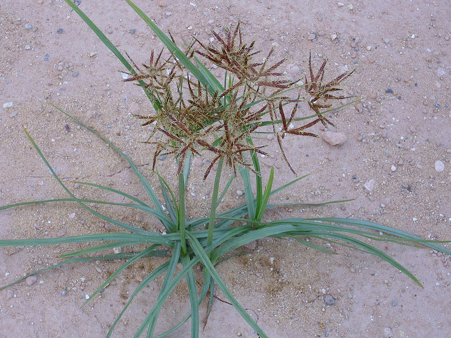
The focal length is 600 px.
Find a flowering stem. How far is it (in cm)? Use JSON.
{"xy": [213, 201], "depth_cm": 41.2}
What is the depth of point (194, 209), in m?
0.54
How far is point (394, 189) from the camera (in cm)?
56.3
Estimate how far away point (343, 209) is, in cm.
54.9
